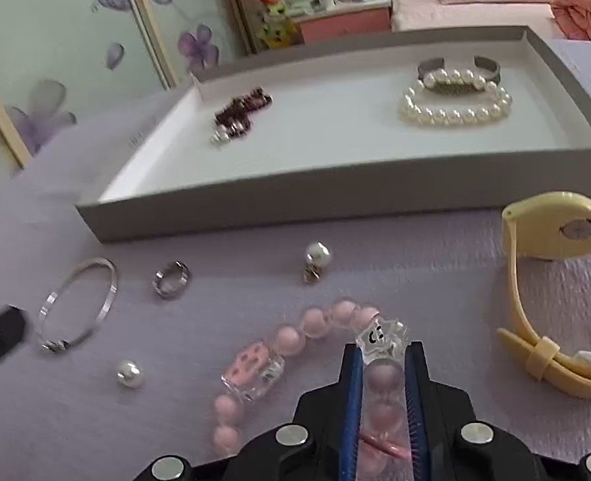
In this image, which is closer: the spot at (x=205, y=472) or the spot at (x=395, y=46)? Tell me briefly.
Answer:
The spot at (x=205, y=472) is the nearer one.
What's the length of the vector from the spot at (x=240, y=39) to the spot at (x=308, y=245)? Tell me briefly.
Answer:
About 2.267 metres, straight-line.
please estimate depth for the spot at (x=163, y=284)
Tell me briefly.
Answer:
0.218 metres.
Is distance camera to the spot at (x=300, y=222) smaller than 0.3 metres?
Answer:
yep
